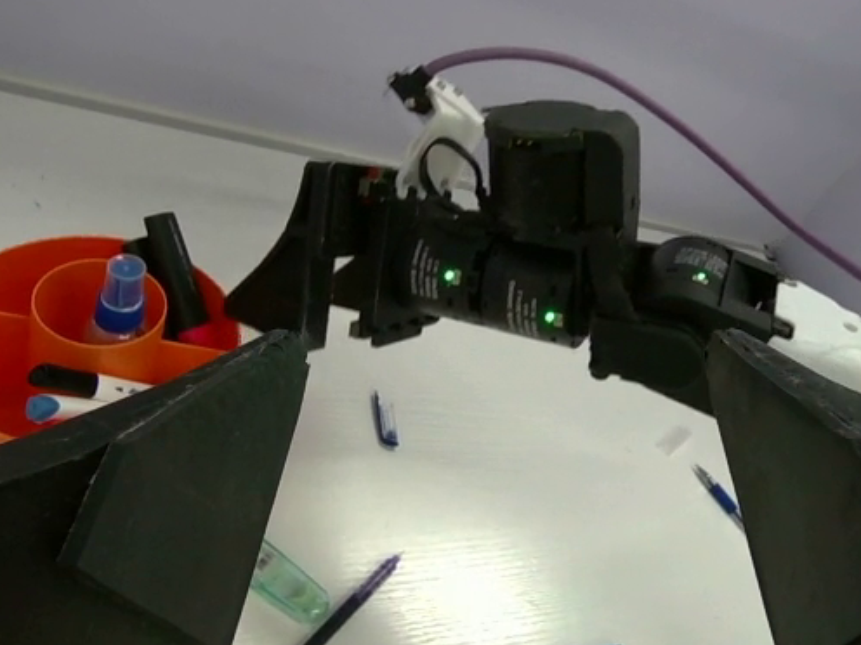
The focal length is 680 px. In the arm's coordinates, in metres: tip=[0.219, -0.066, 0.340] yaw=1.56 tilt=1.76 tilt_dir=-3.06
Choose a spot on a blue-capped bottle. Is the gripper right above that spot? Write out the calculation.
Blue-capped bottle: at (118, 311)
Where the gripper would land: below the image
Offset right in the image: about -0.131 m
Offset up in the image: about 0.155 m
Image right, in the arm's axes = (cos(yaw), sin(yaw)) = (cos(1.56), sin(1.56)) = (0.011, 1.000)
Image up, in the arm's axes = (-sin(yaw), cos(yaw)) = (-1.000, 0.011)
Move = offset right * image right + offset up * image up = -0.131 * (0.011, 1.000) + 0.155 * (-1.000, 0.011) = (-0.156, -0.129) m
New position = tip + move = (0.219, -0.066) + (-0.156, -0.129) = (0.063, -0.195) m
Distance to move = sqrt((-0.156)^2 + (-0.129)^2) = 0.202 m
Lined up (within 0.02 m)? 0.202 >= 0.02, so no
